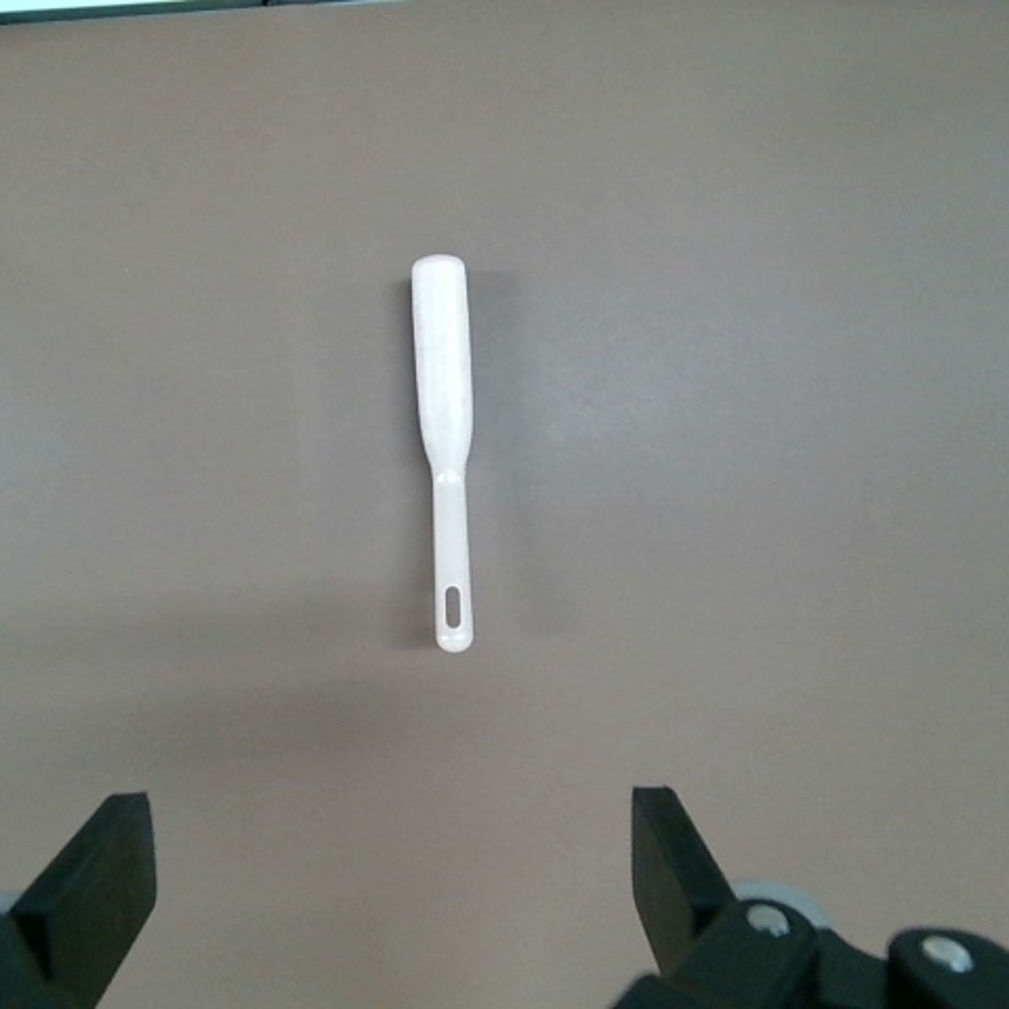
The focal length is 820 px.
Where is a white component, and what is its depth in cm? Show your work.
Pixel: (438, 274)
Endpoints: (437, 255), (459, 649)
Apparent size = √((459 − 437)² + (649 − 255)²) = 395 px
Physical size ≈ 27.2 cm
Depth = focal length × physical size ÷ apparent size = 820 × 27.2 ÷ 395 = 56.5 cm
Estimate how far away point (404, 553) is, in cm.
62.6
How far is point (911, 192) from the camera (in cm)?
61.2
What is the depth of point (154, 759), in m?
0.63
